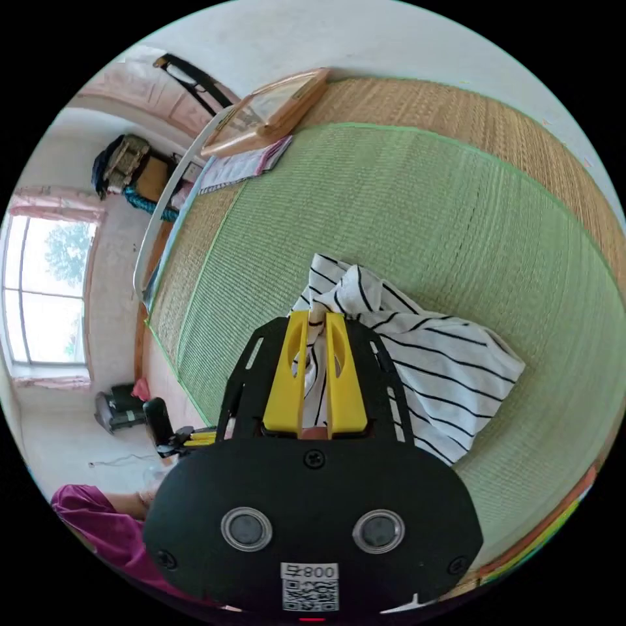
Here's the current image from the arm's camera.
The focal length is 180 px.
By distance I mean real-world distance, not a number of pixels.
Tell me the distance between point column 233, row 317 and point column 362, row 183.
Around 40.1 cm, point to point.
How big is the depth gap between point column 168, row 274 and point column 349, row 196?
Around 31.2 cm deeper.
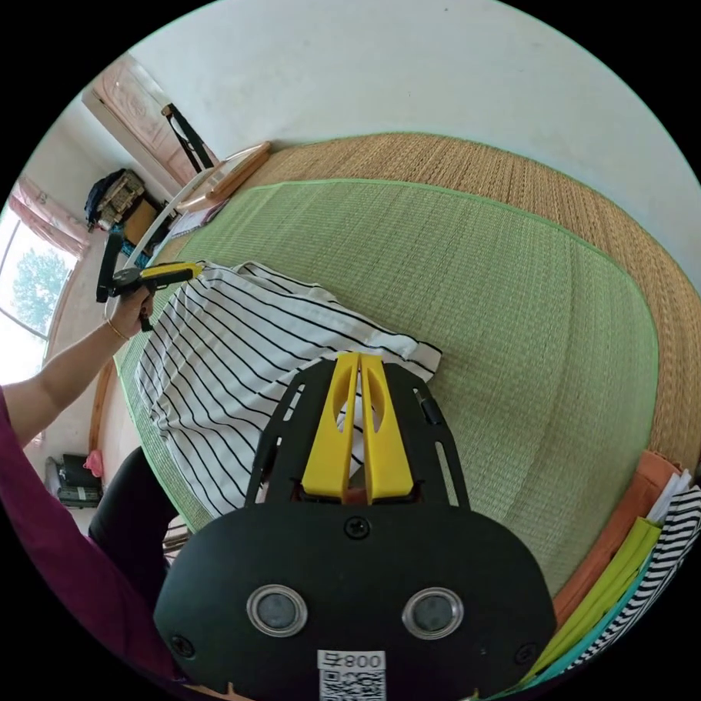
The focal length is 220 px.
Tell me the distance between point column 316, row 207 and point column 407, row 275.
Around 28.3 cm, point to point.
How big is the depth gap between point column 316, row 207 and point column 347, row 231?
Around 5.6 cm deeper.
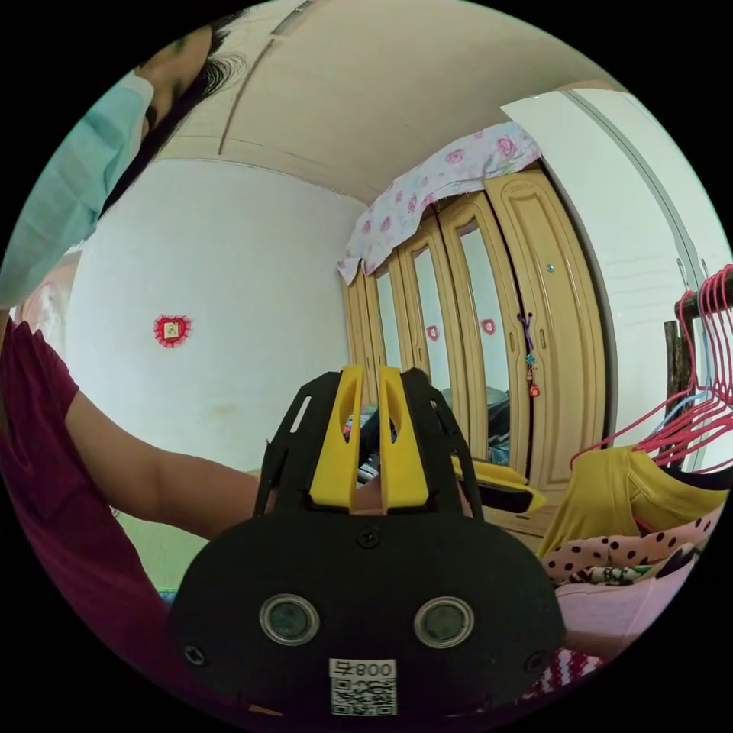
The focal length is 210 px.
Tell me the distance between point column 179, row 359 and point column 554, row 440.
Around 333.5 cm, point to point.
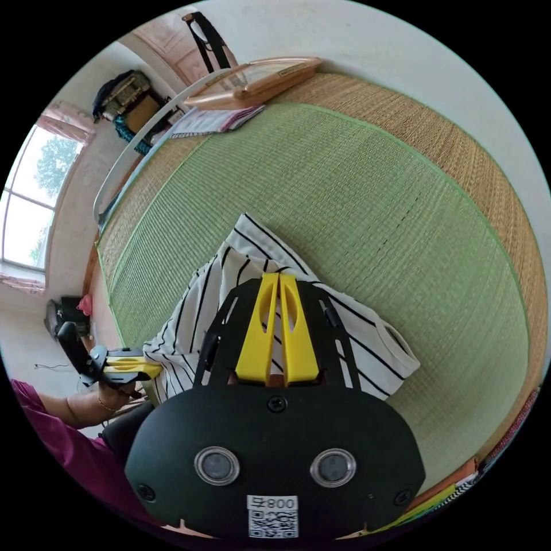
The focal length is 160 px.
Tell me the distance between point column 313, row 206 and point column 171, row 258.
Around 32.1 cm, point to point.
